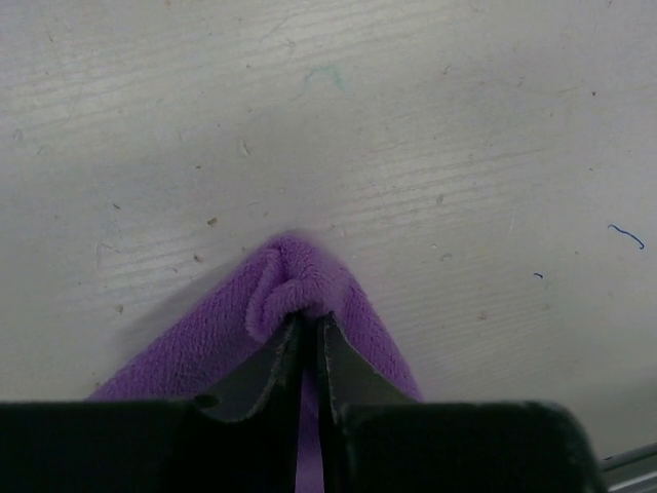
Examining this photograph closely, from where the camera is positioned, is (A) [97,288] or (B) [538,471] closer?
(B) [538,471]

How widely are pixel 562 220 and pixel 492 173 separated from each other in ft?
0.135

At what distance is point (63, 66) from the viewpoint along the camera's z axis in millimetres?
125

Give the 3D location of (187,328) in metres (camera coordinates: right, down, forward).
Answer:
(-0.053, 0.028, 0.142)

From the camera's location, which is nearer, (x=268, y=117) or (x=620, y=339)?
(x=268, y=117)

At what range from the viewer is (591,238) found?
0.176 metres

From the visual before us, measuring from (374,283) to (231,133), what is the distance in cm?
8.1

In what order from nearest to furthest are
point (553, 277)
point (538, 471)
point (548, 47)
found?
point (538, 471) → point (548, 47) → point (553, 277)

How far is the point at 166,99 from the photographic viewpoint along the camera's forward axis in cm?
13.2

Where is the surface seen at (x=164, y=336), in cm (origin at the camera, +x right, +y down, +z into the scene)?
(-6.2, 3.2, 14.5)

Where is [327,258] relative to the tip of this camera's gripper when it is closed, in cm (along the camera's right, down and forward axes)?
(0.5, -2.1, 0.8)

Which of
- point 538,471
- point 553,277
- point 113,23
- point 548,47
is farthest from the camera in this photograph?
point 553,277

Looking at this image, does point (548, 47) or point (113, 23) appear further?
point (548, 47)

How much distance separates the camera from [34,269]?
0.470 feet

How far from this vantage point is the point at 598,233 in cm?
17.6

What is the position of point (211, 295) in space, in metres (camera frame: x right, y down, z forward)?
(-0.044, 0.016, 0.143)

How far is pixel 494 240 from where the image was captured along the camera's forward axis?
168mm

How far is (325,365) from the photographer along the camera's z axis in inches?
3.66

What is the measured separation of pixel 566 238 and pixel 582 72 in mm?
67

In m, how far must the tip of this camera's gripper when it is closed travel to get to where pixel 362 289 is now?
0.028

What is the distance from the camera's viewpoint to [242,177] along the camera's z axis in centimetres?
14.4

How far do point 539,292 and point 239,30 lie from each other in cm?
16.2

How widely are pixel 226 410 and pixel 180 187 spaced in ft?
0.322

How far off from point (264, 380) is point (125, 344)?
10.1 cm

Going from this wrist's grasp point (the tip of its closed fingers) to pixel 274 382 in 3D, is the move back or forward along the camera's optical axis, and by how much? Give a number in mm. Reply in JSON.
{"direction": "back", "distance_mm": 65}

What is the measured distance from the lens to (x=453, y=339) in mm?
182

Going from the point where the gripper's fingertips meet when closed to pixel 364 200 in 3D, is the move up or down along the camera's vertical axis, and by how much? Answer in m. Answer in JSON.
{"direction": "up", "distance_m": 0.043}
